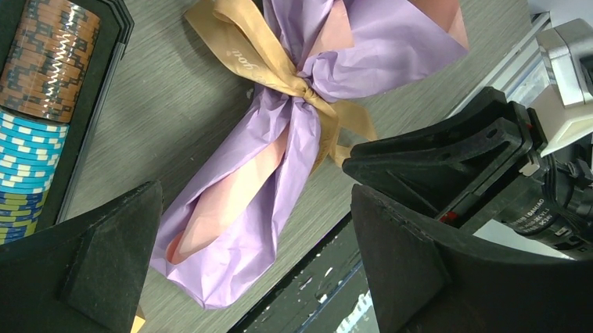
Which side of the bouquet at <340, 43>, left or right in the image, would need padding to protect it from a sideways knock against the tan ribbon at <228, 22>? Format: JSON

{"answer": "left"}

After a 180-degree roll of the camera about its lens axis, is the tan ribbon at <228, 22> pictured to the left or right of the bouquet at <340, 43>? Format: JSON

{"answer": "right"}

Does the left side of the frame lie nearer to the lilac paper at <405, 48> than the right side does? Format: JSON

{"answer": "no"}

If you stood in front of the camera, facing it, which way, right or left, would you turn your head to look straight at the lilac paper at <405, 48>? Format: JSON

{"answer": "left"}

